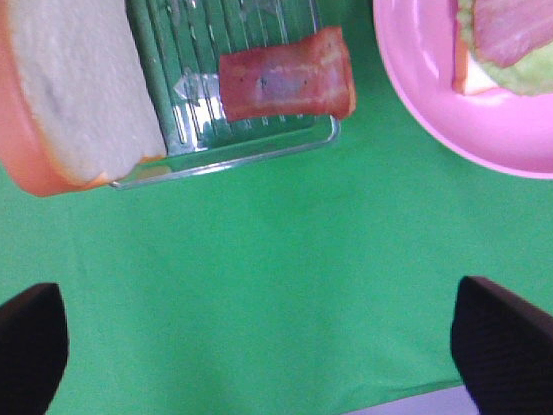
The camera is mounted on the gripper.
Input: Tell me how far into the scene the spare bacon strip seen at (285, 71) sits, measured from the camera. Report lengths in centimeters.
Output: Its depth is about 29 cm.
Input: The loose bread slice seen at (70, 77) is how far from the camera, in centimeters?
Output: Its depth is about 20 cm.
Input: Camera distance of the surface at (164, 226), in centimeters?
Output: I'd say 32 cm.
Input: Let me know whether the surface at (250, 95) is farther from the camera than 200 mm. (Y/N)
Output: Y
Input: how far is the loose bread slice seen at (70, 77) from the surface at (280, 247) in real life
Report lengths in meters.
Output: I'd say 0.18 m.
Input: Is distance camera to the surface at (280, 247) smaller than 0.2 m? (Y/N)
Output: N
